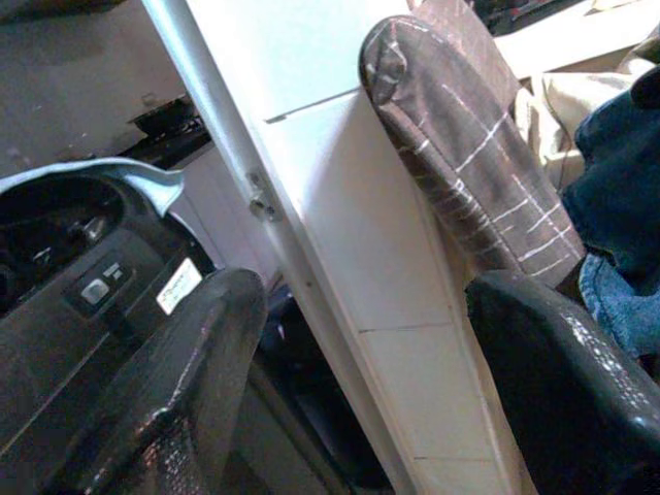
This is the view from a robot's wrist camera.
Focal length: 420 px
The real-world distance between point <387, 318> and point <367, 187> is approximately 175 millimeters.
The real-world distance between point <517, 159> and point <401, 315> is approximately 288 millimeters.
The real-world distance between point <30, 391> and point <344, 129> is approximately 305 millimeters.
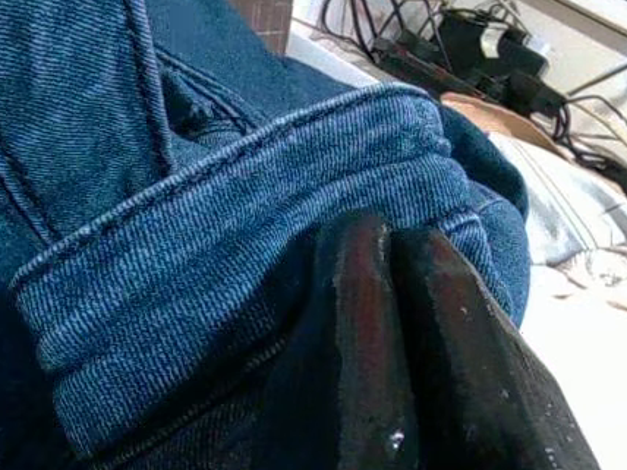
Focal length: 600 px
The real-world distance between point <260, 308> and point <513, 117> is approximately 514 millimeters.
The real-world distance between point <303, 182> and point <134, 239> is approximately 31 millimeters.
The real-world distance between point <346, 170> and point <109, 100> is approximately 44 millimeters.
